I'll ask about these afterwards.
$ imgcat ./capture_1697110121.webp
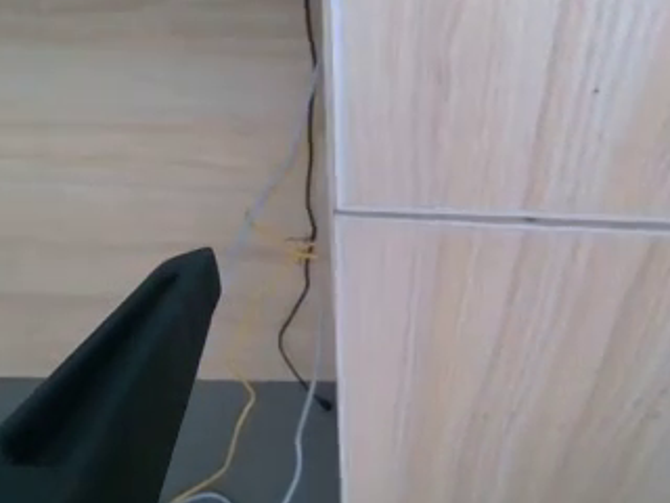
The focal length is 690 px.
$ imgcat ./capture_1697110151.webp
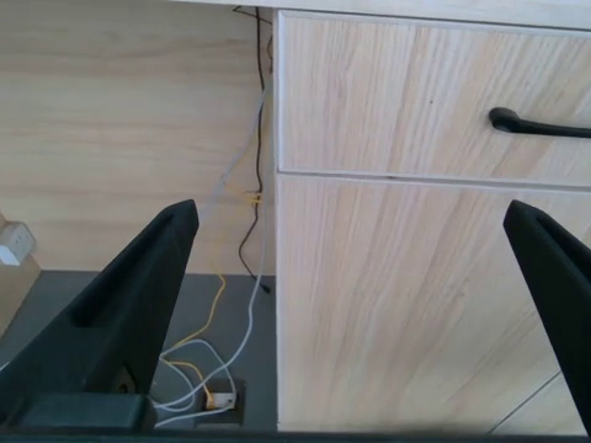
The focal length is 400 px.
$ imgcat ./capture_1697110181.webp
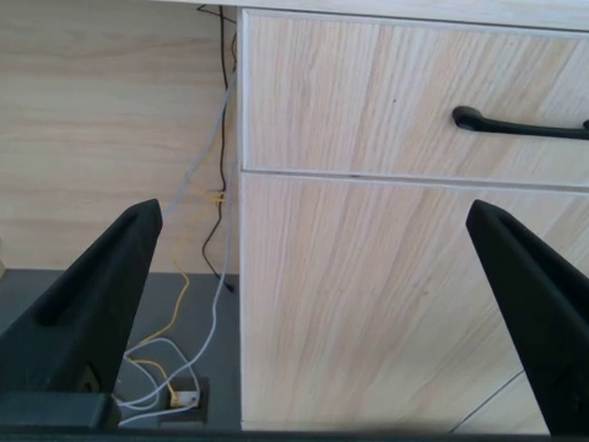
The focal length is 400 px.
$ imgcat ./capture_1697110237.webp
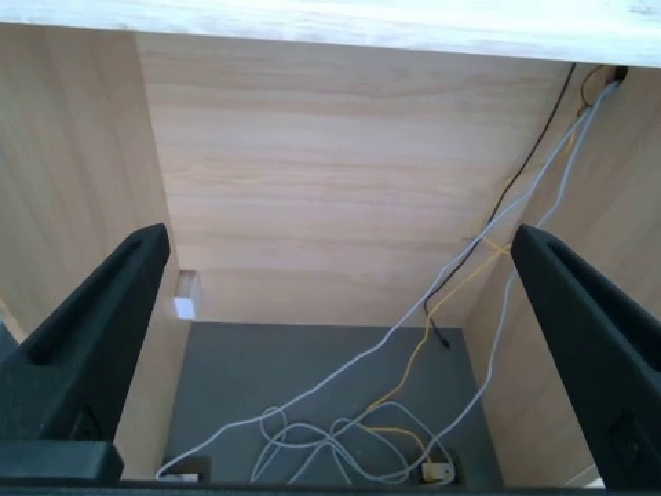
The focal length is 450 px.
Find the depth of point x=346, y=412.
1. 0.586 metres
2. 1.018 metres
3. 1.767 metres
2
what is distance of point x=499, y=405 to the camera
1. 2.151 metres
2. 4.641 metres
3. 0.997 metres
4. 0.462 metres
3
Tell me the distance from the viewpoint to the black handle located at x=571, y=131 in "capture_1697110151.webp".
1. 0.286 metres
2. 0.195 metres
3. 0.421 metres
1
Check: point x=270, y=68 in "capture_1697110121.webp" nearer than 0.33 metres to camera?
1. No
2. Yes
1
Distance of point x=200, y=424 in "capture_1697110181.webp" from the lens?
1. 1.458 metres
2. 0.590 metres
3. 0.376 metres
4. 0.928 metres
4
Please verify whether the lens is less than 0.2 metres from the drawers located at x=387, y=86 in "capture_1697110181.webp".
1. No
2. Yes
1
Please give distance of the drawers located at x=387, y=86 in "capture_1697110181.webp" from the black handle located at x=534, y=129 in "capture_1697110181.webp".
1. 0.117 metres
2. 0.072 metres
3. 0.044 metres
1
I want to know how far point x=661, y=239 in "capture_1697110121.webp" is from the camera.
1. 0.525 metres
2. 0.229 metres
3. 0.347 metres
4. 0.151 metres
3
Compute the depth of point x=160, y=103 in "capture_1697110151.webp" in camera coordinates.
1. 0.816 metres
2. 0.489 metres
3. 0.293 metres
1
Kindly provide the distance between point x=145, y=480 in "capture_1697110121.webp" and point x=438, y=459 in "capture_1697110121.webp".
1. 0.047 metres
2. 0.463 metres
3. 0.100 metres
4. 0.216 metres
2
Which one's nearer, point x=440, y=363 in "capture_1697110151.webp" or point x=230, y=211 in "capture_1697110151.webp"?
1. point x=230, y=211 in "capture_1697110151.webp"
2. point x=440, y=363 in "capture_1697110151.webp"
2
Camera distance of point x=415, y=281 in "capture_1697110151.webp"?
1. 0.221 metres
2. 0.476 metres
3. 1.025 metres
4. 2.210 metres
2
